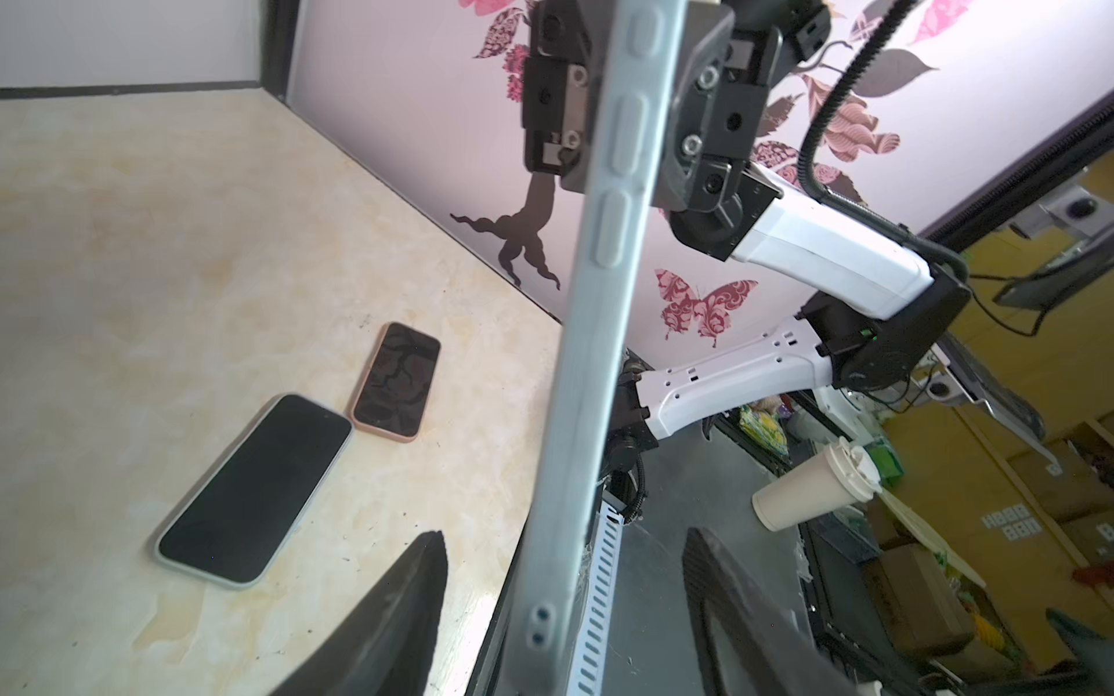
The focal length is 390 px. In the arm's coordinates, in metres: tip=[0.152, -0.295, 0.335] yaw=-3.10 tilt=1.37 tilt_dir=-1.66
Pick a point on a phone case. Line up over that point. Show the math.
Phone case: pixel (168, 561)
Where the gripper would land: below the image
Offset right in the image ≈ -0.135 m
Offset up in the image ≈ 0.075 m
Image right, in the arm's axes = (cos(yaw), sin(yaw)) = (cos(-3.10), sin(-3.10)) = (-0.999, -0.042)
Image up, in the arm's axes = (-sin(yaw), cos(yaw)) = (0.042, -0.999)
Move = offset right · image right + offset up · image up = -0.135 · (-0.999, -0.042) + 0.075 · (0.042, -0.999) = (0.138, -0.069) m
Target = tip + move = (0.152, -0.295) + (0.138, -0.069) = (0.290, -0.364) m
Distance to move = √(0.138² + (-0.069)²) = 0.154 m
Lined up already (within 0.02 m)? 0.154 ≥ 0.02, so no
